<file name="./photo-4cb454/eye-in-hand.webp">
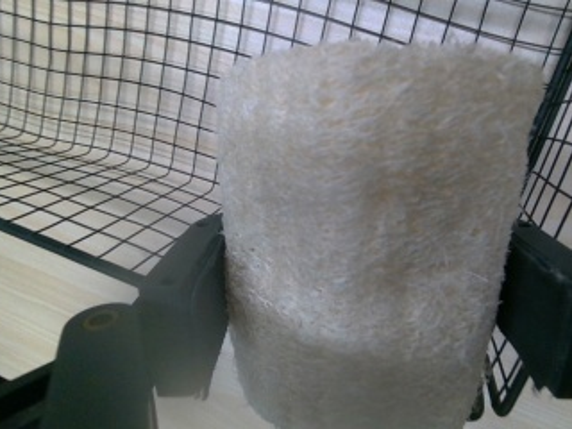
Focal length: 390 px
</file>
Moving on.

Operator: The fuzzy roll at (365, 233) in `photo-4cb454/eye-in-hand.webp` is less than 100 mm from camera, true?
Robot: yes
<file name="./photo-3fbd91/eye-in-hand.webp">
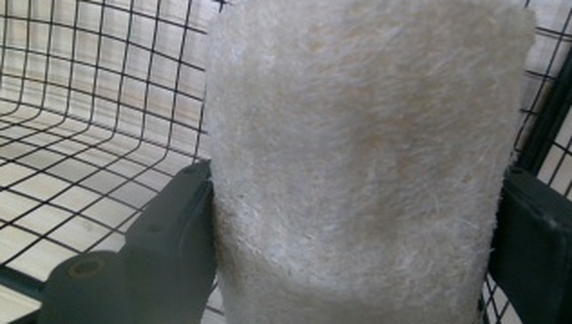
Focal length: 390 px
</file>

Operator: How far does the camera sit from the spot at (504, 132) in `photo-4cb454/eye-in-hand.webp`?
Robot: 57 mm
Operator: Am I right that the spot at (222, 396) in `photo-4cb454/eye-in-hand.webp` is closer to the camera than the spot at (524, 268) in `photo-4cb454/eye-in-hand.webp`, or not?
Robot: no
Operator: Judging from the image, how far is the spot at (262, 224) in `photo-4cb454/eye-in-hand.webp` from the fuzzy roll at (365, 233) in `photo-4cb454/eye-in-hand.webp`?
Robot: 18 mm
